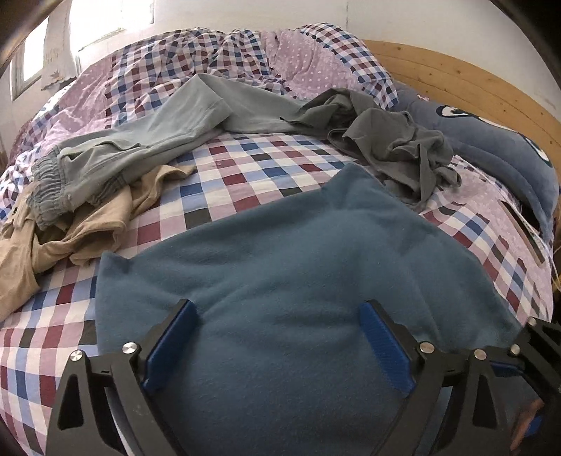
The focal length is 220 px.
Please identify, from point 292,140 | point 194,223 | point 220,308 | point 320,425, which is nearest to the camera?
point 320,425

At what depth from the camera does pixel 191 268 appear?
13.5 centimetres

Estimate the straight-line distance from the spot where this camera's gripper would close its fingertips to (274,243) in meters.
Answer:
0.043

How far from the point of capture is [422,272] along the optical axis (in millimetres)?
120

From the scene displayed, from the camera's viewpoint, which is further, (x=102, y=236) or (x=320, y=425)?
(x=102, y=236)

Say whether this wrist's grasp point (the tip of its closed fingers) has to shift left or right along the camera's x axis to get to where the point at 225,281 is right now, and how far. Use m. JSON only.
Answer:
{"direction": "left", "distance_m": 0.030}

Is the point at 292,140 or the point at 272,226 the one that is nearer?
the point at 272,226

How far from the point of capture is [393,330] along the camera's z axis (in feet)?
0.262

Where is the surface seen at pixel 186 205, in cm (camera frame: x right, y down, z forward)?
(-8.9, -3.9, 20.2)

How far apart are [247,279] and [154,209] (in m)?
0.142

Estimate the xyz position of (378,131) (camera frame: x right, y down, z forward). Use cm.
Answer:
(16.3, -17.9, 28.2)

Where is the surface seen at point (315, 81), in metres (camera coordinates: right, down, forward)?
(0.125, -0.515, 0.535)

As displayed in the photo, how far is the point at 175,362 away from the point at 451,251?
19.4 cm

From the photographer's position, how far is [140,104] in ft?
1.211

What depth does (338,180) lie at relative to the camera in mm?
206

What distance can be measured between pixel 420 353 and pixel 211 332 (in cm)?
9.8

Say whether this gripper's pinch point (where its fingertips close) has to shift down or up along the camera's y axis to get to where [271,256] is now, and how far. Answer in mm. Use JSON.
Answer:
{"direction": "up", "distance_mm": 27}

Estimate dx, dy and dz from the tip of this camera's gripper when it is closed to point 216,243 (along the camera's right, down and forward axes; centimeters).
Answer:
(-4.2, -3.5, 1.9)

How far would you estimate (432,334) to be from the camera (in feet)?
0.309

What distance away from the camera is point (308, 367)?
0.093 meters

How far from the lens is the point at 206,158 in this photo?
27.2 centimetres

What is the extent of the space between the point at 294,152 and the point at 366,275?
0.779 ft

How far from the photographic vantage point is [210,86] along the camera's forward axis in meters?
0.332

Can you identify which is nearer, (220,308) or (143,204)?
(220,308)

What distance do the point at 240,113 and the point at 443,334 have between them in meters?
0.452

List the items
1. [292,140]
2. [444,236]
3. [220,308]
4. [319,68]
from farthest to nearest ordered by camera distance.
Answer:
[319,68] > [292,140] > [444,236] > [220,308]

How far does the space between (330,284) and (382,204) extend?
95mm
